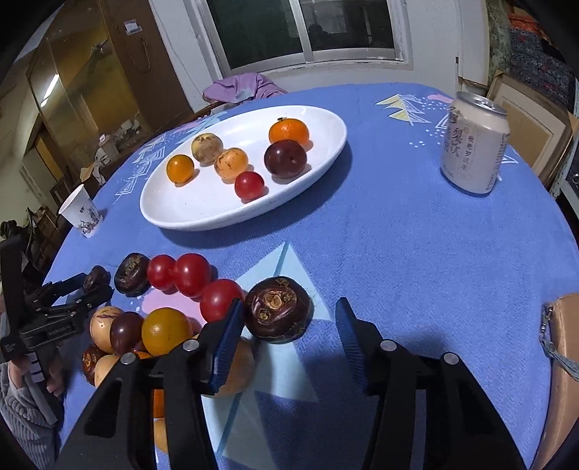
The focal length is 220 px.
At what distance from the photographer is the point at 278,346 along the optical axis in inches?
5.04

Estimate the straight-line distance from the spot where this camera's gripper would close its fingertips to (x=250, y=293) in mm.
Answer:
27

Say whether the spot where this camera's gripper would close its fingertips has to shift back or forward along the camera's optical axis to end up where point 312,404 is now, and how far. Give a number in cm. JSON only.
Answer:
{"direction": "back", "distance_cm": 2.8}

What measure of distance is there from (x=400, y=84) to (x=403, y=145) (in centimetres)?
30.5

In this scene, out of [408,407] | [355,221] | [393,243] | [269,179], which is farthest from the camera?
[269,179]

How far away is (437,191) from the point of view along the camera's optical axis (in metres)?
0.18

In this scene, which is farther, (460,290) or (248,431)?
(460,290)

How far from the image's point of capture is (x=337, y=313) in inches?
4.51

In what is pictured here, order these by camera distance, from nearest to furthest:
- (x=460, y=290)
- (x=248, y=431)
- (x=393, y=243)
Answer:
(x=248, y=431) < (x=460, y=290) < (x=393, y=243)

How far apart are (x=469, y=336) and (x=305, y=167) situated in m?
0.21

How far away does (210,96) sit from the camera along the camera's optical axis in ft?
2.94

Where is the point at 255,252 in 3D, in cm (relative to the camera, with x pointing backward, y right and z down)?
(-17.7, -2.8, 0.5)

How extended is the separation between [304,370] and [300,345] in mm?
16

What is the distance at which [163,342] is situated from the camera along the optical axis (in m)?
0.11

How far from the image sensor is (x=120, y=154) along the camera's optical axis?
0.94 meters

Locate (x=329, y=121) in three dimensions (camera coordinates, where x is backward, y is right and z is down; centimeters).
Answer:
(-23.8, 4.7, -15.2)

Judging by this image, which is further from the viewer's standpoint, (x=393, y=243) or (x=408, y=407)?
(x=393, y=243)

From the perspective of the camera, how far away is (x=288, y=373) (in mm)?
116

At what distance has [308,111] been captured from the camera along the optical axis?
0.27m

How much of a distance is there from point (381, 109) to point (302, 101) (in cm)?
16.3

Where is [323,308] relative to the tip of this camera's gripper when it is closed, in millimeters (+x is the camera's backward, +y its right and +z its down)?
(-8, 19, 3)

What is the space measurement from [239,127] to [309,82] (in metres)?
1.05

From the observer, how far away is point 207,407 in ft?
0.36

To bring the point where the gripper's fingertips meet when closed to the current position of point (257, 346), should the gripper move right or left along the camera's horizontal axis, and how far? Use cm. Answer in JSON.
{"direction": "left", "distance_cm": 2.2}

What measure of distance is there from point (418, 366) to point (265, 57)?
1572 mm

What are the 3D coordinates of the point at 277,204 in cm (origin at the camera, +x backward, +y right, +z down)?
(-17.8, -1.1, -3.4)
